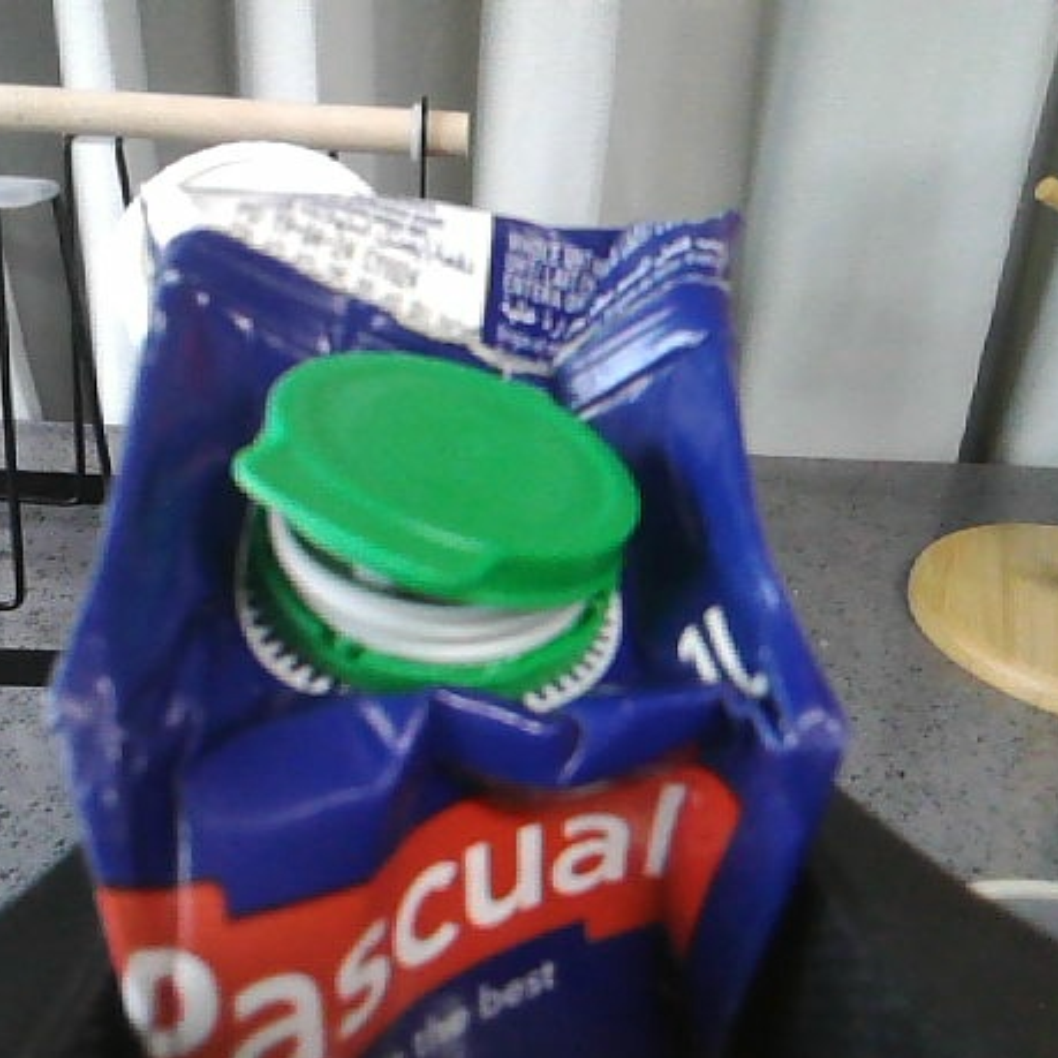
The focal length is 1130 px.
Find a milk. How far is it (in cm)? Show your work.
Pixel: (452, 761)
Opposite edges: (67, 645), (810, 645)
Apparent span = 810 - 67 = 743 px
True span ≈ 4.6 cm
Depth = focal length · true span / apparent span = 1130 · 4.6 / 743 = 7.0 cm
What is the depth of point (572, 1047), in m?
0.086
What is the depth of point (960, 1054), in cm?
6.4
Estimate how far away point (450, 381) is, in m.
0.087
